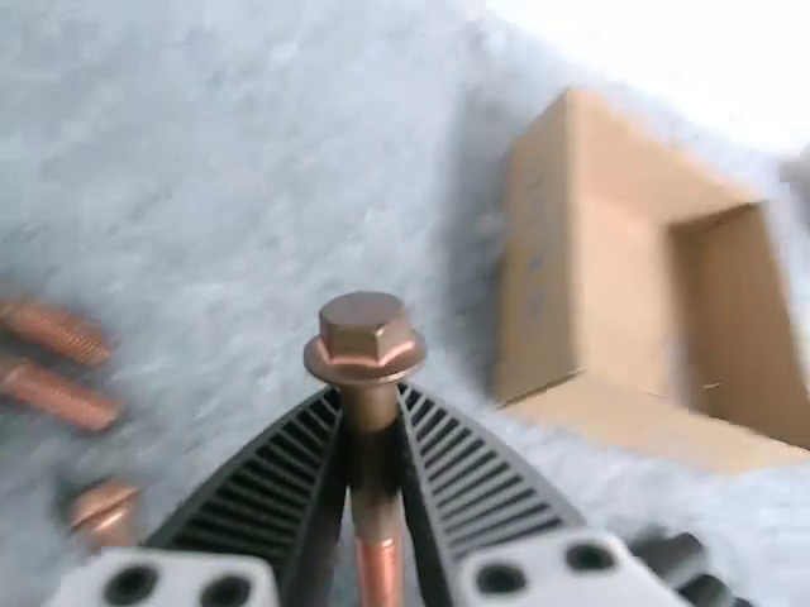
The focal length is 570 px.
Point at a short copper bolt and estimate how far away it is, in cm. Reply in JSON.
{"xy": [103, 512], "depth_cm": 15.1}
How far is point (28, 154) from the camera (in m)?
0.194
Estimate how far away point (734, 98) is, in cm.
43.4
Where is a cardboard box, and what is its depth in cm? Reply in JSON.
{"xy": [639, 262], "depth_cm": 34.1}
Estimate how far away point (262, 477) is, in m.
0.098
